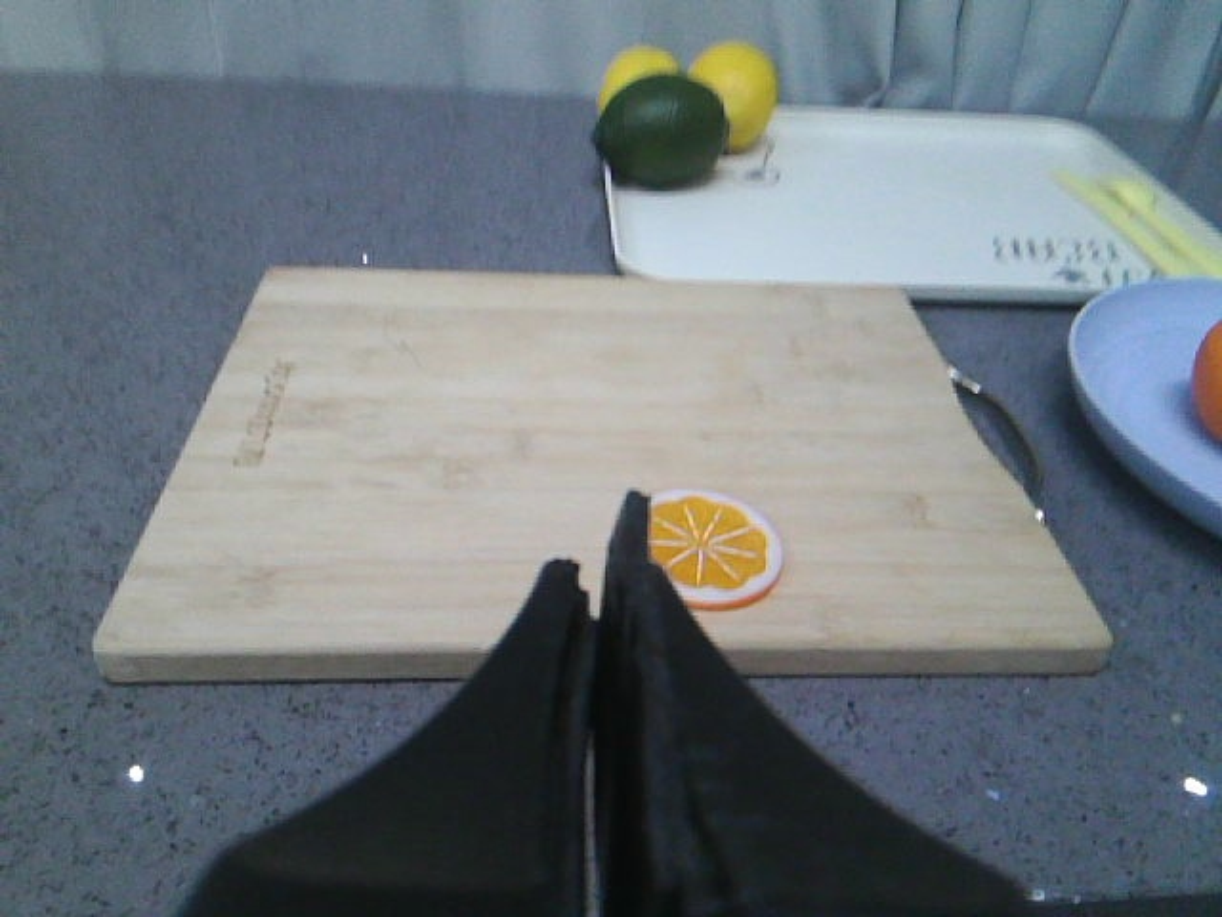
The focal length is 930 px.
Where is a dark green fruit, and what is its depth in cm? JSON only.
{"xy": [659, 132], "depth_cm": 58.8}
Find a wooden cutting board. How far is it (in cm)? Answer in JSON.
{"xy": [409, 438], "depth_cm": 37.6}
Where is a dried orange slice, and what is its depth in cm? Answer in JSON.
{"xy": [715, 545], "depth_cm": 33.2}
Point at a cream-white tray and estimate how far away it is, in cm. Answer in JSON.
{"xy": [940, 205], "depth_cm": 63.2}
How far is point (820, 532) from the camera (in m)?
0.348
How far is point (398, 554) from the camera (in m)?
0.325
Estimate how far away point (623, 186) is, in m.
0.627
